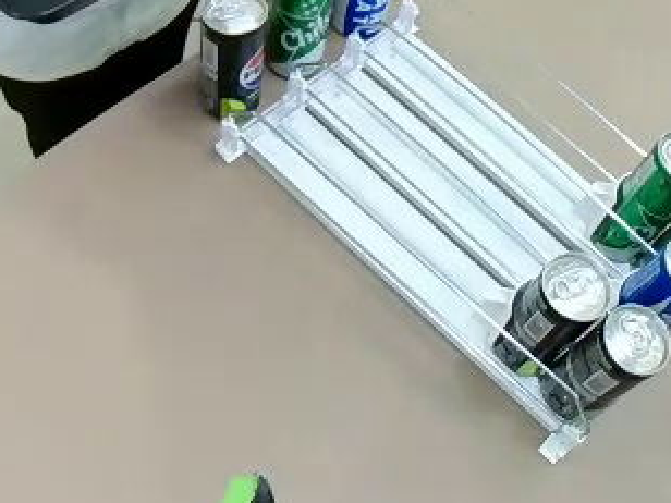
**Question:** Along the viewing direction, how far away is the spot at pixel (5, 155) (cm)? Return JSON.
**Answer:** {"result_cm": 160.3}

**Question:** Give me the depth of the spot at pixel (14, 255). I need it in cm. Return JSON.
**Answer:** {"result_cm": 59.5}

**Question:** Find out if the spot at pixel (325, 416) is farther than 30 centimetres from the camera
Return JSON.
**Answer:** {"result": true}

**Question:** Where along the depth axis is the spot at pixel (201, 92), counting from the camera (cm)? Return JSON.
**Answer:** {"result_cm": 68.4}

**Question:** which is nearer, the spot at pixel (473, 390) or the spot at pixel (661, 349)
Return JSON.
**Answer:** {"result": "spot at pixel (661, 349)"}

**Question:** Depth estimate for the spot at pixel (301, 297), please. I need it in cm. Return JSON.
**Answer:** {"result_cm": 61.5}

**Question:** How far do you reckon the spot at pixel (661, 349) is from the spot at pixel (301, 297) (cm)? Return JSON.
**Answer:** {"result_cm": 27.3}

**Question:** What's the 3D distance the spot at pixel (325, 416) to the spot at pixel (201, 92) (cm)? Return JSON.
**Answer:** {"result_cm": 30.4}

